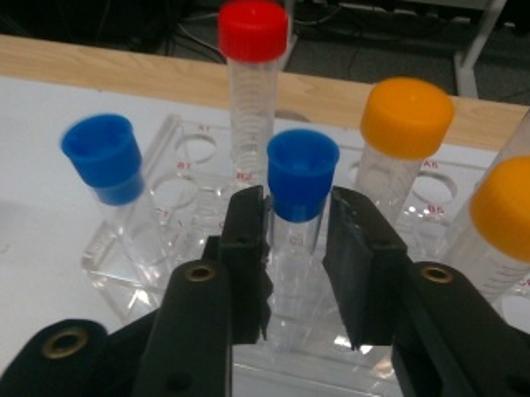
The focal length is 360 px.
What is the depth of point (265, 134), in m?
0.134
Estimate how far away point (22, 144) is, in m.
0.253
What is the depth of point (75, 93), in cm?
29.2
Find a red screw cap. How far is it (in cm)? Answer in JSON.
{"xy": [252, 20], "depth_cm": 10.3}
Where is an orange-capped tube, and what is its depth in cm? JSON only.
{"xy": [409, 110], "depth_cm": 8.5}
